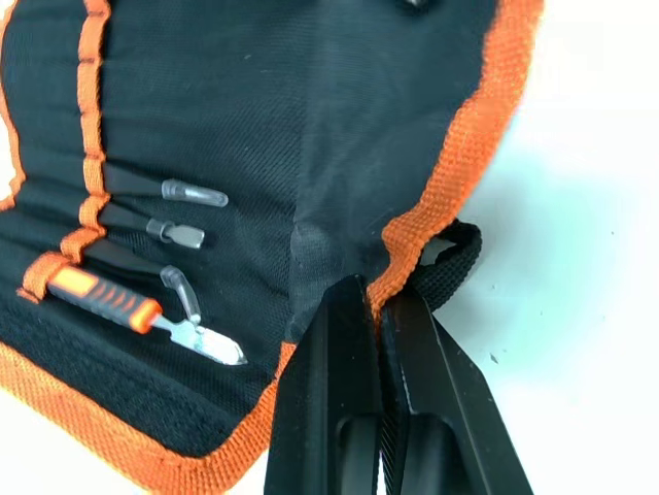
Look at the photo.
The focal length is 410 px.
Question: the depth at the tweezers located at (170,192)?
Answer: That's 12.8 centimeters.

Question: Any idea how far the tweezers located at (170,192) is from pixel (99,354)?
Answer: Close to 5.2 centimeters.

Question: Which is the far one, pixel (385,257) or pixel (81,202)?
Answer: Pixel (81,202) is more distant.

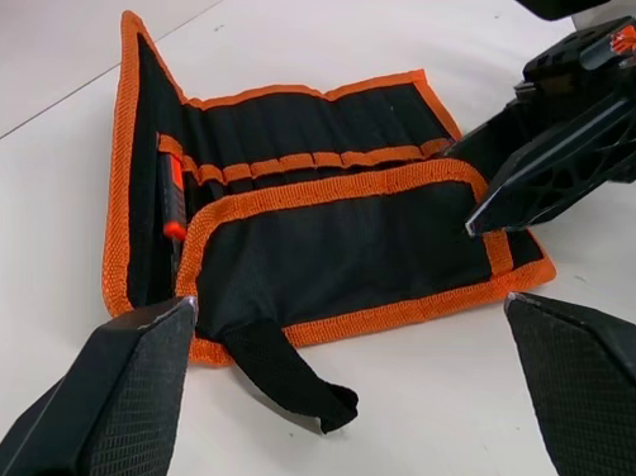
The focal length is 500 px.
Question: the depth at pixel (599,180)?
Answer: That's 19.2 centimeters.

Question: Any idea how far pixel (425,244) is from pixel (219,119)?
Answer: Close to 12.6 centimeters.

Question: Which is the far one, pixel (219,119) or pixel (425,244)?
Answer: Pixel (219,119) is more distant.

